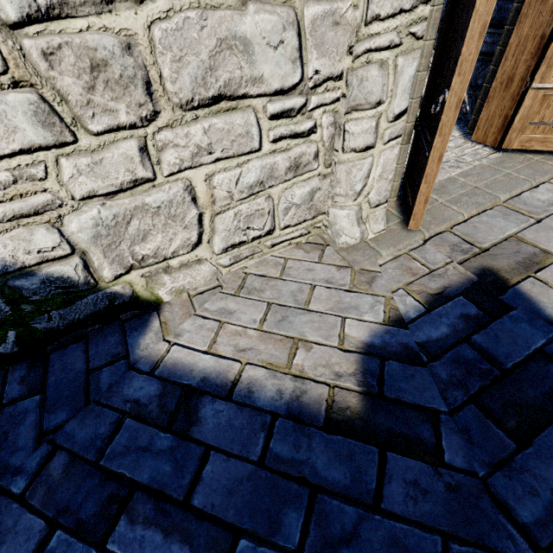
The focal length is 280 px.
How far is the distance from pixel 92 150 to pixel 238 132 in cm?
85

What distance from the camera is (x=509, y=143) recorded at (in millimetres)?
3387

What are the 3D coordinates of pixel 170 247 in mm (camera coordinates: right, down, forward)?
(-805, -220, 2102)

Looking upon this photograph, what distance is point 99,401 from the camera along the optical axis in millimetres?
1839

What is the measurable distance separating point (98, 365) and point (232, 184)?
1.66 m

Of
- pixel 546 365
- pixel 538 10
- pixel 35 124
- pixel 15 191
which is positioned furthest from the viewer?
pixel 538 10

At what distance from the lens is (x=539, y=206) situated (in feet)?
9.20

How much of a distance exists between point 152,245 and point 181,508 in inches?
62.8

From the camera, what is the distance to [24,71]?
1226 millimetres

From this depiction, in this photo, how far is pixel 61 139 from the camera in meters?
1.43

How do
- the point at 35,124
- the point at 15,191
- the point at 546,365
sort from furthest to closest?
1. the point at 546,365
2. the point at 15,191
3. the point at 35,124

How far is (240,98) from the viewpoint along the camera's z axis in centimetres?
169

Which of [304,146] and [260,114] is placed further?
[304,146]

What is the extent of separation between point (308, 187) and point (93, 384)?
221cm

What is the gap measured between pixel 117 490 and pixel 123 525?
172mm

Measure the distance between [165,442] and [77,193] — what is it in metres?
1.54

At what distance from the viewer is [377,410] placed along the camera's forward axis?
1641mm

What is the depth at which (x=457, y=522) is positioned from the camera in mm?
1272

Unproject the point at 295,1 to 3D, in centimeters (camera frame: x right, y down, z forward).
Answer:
(10, -152, 152)

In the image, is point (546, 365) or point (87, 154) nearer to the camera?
point (87, 154)

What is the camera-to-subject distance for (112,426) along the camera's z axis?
1.71 metres

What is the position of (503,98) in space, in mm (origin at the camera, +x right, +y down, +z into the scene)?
(2709, -2121, 3303)
